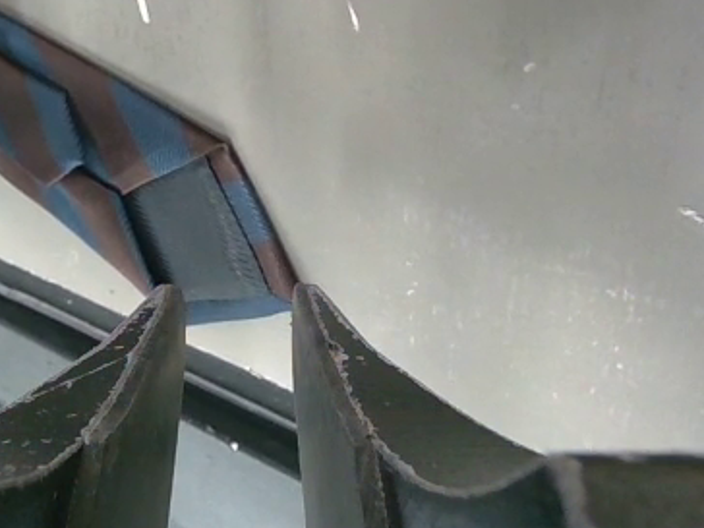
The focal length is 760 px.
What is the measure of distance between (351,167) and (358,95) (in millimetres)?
19

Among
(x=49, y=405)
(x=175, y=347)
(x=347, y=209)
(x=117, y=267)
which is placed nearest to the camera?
(x=49, y=405)

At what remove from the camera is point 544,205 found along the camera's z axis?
0.158 meters

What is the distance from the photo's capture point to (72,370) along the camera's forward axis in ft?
0.317

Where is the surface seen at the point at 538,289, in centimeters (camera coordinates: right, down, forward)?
(4.0, 0.5, 17.0)

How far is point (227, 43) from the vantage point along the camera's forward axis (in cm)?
17.6

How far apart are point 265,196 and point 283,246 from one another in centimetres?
1.5

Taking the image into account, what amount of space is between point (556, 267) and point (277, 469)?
0.458 feet

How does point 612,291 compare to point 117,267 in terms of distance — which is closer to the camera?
point 612,291

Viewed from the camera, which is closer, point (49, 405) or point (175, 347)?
point (49, 405)

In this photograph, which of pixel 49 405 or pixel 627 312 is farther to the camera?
pixel 627 312

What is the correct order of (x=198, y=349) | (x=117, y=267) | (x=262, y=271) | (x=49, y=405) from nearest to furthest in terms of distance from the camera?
(x=49, y=405)
(x=262, y=271)
(x=117, y=267)
(x=198, y=349)

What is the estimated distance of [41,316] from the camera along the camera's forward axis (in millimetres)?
324

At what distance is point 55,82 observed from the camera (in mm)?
213

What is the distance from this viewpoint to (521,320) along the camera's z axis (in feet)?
0.581

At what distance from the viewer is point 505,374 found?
0.189m

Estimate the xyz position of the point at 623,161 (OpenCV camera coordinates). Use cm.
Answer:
(5.0, -1.9, 14.5)

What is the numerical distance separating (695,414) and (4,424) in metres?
0.140

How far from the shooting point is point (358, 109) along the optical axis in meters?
0.168

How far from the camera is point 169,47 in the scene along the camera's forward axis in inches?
7.35

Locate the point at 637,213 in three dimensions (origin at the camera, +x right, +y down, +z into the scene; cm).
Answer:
(5.3, -1.0, 14.9)

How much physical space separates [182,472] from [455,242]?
0.179 metres

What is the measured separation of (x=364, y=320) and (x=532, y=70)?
0.085 m
